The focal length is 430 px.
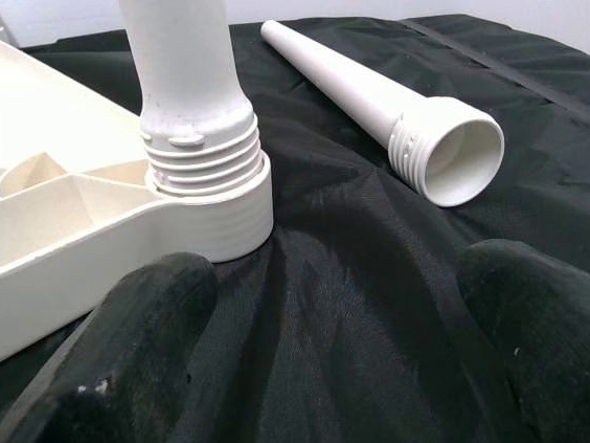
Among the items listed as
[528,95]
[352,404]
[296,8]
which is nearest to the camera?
[352,404]

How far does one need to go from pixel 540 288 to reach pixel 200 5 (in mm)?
127

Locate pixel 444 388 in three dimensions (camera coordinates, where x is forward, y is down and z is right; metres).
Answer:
(0.126, 0.049, 0.044)

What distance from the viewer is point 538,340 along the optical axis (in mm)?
72

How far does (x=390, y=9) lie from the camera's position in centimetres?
51.2

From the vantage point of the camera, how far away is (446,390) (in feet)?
0.410

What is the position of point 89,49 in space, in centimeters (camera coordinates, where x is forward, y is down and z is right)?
(48.1, -19.3, -23.1)

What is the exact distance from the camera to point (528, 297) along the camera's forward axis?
76mm

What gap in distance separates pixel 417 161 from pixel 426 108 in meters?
0.030

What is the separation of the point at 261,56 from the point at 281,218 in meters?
0.296

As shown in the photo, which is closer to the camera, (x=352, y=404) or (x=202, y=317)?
(x=202, y=317)

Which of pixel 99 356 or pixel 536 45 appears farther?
pixel 536 45

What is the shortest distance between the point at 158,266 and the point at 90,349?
0.025 m

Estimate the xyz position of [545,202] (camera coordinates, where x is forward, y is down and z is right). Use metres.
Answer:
(0.202, -0.009, 0.121)

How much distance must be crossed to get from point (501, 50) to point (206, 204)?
0.371 m

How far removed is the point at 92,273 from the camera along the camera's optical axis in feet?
0.506

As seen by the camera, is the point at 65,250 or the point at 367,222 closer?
the point at 65,250

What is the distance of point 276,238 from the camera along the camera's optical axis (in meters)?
0.197

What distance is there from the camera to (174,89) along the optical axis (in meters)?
0.149

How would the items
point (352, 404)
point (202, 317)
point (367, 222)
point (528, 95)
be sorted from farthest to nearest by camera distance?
point (528, 95), point (367, 222), point (352, 404), point (202, 317)

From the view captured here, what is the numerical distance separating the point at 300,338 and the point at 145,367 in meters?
0.086

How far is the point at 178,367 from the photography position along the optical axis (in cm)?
7.8

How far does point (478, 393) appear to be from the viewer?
12.3cm
